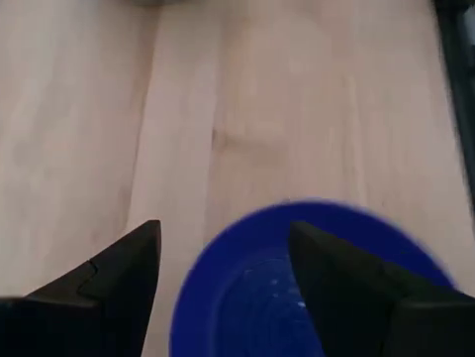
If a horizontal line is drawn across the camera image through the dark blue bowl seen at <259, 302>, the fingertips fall above it.
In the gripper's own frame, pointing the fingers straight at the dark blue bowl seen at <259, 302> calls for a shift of 2.3 centimeters right and 6.4 centimeters down.
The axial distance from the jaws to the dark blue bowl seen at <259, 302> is 4.2 centimeters.
